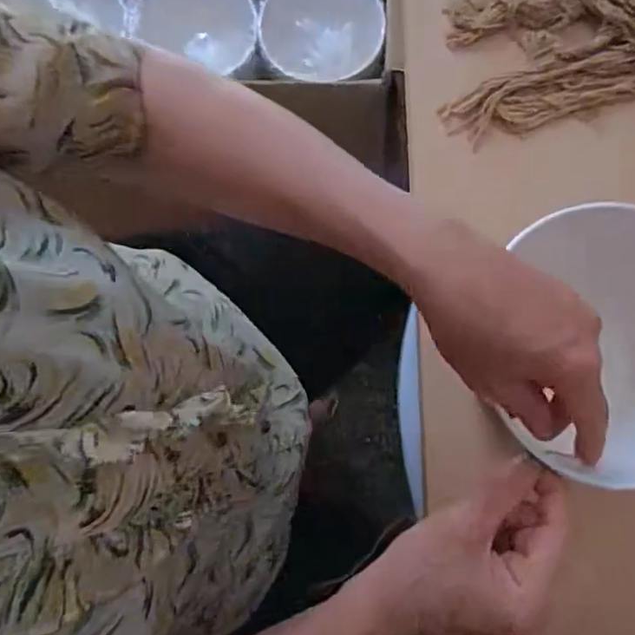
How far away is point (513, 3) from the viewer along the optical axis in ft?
1.578

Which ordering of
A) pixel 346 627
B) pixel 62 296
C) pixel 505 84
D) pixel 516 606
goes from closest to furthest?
pixel 62 296 → pixel 516 606 → pixel 346 627 → pixel 505 84

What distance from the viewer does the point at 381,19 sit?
73.3 cm

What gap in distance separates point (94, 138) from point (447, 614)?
0.305m

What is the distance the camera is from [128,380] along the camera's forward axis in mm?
284

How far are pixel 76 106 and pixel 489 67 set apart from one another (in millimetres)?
346

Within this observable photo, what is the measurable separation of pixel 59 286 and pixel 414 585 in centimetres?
22.6

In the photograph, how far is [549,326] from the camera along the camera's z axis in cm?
26.3

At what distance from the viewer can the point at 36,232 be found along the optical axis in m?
0.269

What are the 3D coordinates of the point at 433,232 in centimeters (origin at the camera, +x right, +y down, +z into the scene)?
(5.9, -4.3, 27.8)

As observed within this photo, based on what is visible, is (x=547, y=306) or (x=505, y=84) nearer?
(x=547, y=306)

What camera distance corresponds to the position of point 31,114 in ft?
0.877

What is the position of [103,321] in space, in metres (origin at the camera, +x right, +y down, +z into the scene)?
(-0.093, 0.001, 0.268)

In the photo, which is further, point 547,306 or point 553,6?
point 553,6

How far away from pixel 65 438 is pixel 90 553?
52mm

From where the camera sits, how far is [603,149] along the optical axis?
0.469 metres

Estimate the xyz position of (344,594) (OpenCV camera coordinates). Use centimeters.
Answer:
(1.8, 15.7, 33.5)

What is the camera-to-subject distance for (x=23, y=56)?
268 mm

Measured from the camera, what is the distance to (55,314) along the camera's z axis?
24.6cm

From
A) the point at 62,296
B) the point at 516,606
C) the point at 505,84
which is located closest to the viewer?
the point at 62,296

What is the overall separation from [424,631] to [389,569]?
0.034 metres

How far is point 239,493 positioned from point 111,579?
0.536 feet
